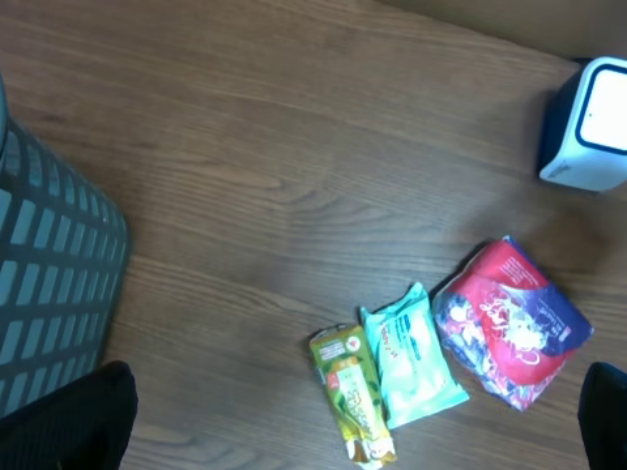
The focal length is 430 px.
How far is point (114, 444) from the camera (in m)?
0.088
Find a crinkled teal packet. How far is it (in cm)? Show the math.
Pixel: (422, 391)
Edge pixels: (386, 307), (429, 414)
Size in pixels = √((429 − 386)² + (414 − 307)²) = 115 px
Actual size ≈ 11.6 cm
Distance = focal length × actual size ÷ size in pixels = 430 × 11.6 ÷ 115 = 43.4 cm
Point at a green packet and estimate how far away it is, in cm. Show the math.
Pixel: (338, 345)
Edge pixels: (330, 406), (379, 389)
Size in pixels = √((379 − 330)² + (406 − 389)²) = 52 px
Actual size ≈ 5.0 cm
Distance = focal length × actual size ÷ size in pixels = 430 × 5.0 ÷ 52 = 41.3 cm
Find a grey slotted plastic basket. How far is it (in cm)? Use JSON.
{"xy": [30, 247], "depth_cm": 25.4}
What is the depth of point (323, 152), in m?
0.489
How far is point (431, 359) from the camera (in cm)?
43.5
